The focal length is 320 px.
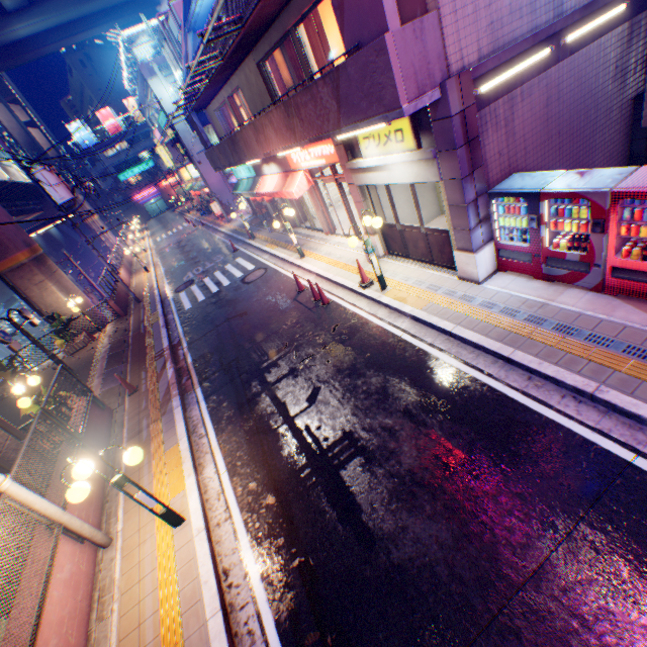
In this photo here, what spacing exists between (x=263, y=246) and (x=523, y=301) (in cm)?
1448

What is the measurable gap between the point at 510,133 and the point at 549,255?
283 centimetres

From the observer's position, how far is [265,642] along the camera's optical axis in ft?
14.2

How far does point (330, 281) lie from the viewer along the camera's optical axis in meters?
11.9

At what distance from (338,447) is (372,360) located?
2.33m

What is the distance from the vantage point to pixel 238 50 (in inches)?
407

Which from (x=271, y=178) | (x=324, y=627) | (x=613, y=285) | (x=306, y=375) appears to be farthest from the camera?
(x=271, y=178)

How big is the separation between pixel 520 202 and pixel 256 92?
36.5 ft

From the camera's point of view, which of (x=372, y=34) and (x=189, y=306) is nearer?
(x=372, y=34)

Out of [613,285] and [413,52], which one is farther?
[613,285]

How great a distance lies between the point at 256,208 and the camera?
72.2 feet

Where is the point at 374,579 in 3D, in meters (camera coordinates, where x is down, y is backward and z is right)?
(3.48, -4.39, 0.69)

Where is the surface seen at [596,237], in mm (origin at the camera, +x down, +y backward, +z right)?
(-1544, -5777, 4884)

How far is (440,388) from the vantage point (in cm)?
638

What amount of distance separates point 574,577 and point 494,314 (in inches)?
183

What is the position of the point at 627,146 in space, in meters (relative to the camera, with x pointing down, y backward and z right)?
(-5.14, -9.38, 8.80)

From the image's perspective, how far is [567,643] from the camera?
332 cm

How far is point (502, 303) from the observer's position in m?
7.22

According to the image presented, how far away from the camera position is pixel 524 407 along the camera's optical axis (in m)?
5.41

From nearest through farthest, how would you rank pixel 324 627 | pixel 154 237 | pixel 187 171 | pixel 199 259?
pixel 324 627
pixel 199 259
pixel 187 171
pixel 154 237

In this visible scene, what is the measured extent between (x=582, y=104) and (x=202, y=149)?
29.6 m

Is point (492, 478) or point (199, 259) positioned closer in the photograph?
point (492, 478)

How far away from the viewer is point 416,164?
7.47m
